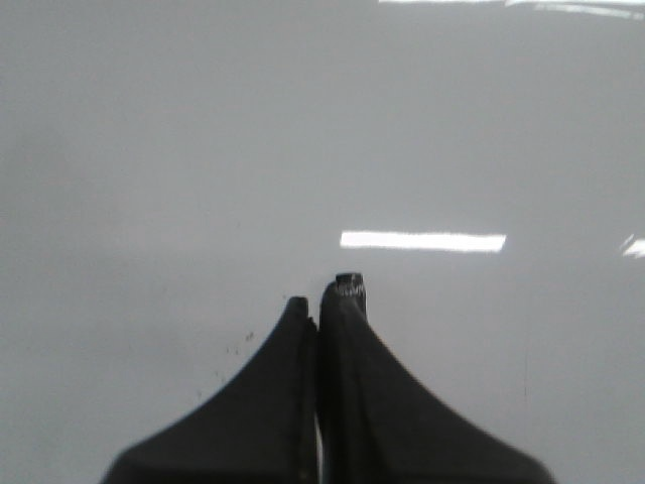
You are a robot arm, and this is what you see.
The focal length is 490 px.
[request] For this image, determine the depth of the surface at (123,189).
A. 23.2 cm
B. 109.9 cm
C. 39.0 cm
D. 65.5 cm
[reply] C
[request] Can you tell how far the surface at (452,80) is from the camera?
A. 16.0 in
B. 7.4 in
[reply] A
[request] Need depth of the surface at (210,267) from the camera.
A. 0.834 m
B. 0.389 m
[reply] B
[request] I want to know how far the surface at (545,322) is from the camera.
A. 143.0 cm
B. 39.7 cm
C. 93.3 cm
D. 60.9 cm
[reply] B
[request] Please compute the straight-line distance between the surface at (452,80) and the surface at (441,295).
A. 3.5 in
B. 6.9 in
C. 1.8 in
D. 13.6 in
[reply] B
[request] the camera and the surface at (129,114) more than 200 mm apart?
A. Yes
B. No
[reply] A
